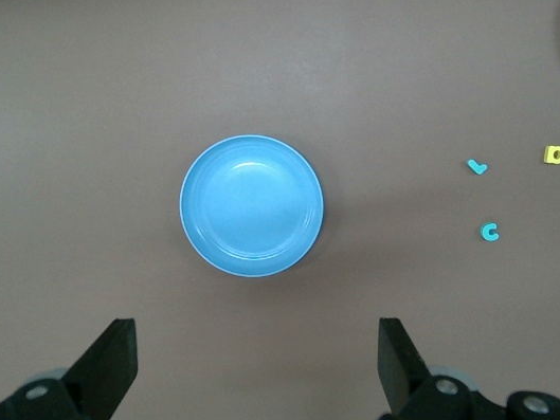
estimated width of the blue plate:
20 cm
